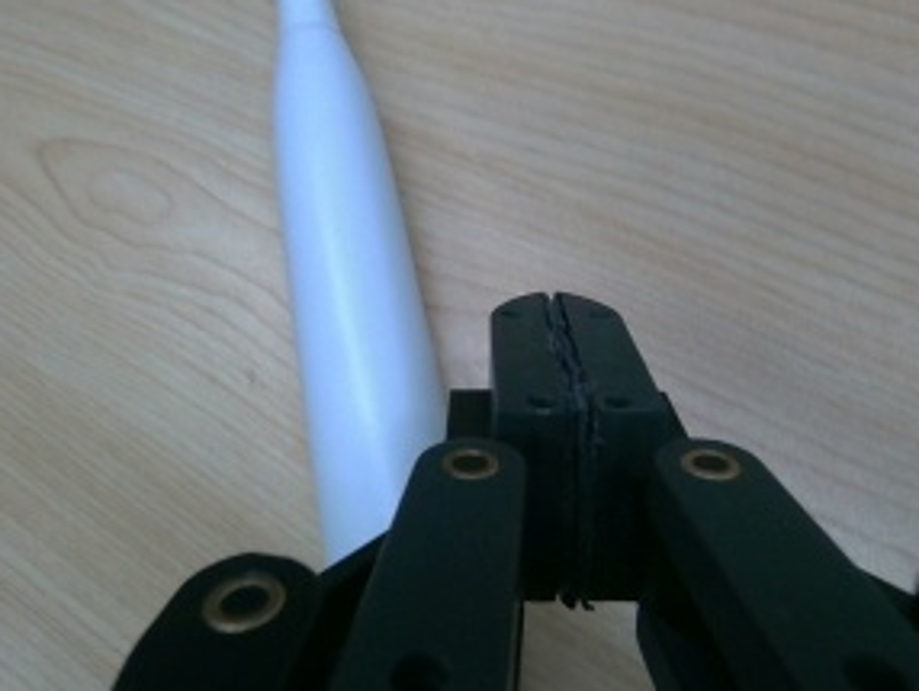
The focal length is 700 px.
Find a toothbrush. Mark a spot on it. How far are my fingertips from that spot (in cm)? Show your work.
Where the fingertips would meet: at (545, 345), depth ≈ 11.2 cm
Toothbrush: at (364, 351), depth ≈ 13.1 cm
Forward = object depth - fingertip depth = 13.1 - 11.2 = 1.9 cm
Right of the fingertips ≈ -3.2 cm
Down from the fingertips ≈ 0.2 cm
Total distance = √(forward² + right² + down²) = √(1.9² + (-3.2)² + 0.2²) = 3.7 cm
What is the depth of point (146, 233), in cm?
16.2
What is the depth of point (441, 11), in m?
0.181
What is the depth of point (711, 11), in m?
0.172
